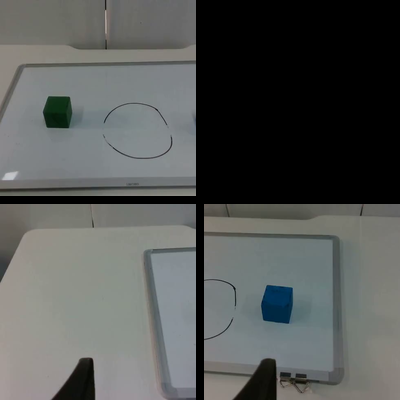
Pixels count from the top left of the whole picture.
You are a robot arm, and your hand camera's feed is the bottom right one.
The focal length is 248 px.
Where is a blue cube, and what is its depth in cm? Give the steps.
Pixel: (277, 304)
Edge pixels: (275, 322), (279, 286)
Apparent span = √((279 − 275)² + (322 − 286)²) = 36 px
Physical span ≈ 6.8 cm
Depth = focal length × physical span ÷ apparent span = 248 × 6.8 ÷ 36 = 46.8 cm
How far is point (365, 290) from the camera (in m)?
0.517
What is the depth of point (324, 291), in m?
0.511
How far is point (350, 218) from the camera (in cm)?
69.6
